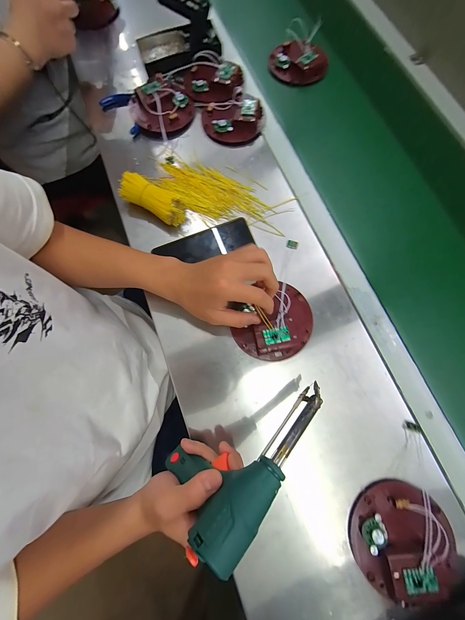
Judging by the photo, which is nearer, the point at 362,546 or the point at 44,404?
the point at 44,404

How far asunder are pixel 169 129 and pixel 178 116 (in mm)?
32

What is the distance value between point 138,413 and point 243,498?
19.2 centimetres

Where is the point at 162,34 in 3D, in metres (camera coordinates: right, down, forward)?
(-0.148, -0.579, 0.480)

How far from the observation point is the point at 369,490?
0.294m

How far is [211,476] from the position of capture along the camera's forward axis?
21.5 centimetres

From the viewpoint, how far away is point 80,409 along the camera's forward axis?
0.779 feet

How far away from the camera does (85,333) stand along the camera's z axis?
0.859 feet

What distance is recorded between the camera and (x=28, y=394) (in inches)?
7.49

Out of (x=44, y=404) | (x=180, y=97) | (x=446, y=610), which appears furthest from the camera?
(x=180, y=97)

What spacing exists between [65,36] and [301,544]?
0.921 m

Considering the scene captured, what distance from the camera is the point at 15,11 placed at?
41.3 cm

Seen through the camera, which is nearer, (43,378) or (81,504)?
(43,378)

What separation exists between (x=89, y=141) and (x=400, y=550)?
0.992m

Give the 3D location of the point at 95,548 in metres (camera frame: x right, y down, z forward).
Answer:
(-0.150, 0.261, 0.250)

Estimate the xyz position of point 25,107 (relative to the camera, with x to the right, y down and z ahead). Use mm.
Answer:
(-451, -441, 497)

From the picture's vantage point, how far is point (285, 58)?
1.487 feet

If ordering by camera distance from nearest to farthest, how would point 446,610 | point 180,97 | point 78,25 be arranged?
point 446,610
point 180,97
point 78,25

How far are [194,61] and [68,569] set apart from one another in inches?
31.62

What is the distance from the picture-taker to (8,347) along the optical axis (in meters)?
0.177

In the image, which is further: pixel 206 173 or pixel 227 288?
pixel 206 173

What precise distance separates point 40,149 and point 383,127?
0.837 metres

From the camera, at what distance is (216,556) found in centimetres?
17.2
